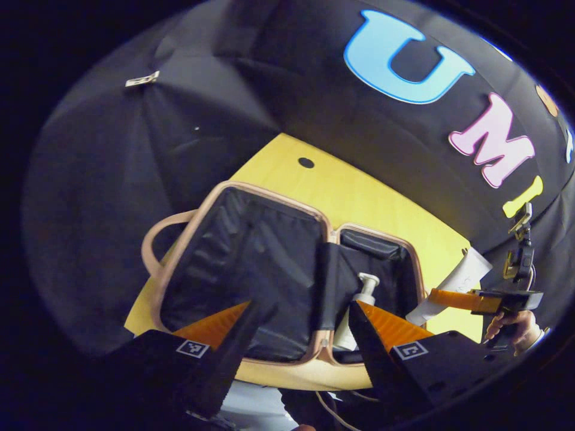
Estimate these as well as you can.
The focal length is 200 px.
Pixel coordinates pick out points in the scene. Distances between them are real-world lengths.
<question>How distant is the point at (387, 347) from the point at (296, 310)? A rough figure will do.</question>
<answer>Going straight from the point at (296, 310) to the point at (387, 347) covers 23 centimeters.</answer>
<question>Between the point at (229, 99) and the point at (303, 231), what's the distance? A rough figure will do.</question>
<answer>A string stretched from the point at (229, 99) to the point at (303, 231) would measure 52 centimeters.</answer>
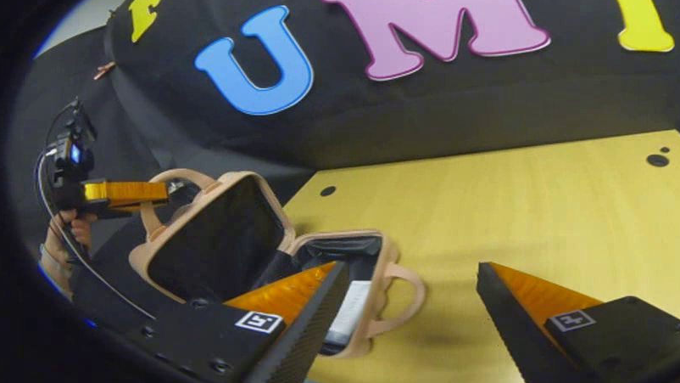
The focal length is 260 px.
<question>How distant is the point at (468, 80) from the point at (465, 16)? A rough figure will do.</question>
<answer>Going straight from the point at (465, 16) to the point at (468, 80) covers 16 centimeters.</answer>
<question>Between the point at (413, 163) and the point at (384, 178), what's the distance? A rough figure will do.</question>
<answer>A string stretched from the point at (413, 163) to the point at (384, 178) would measure 9 centimeters.</answer>
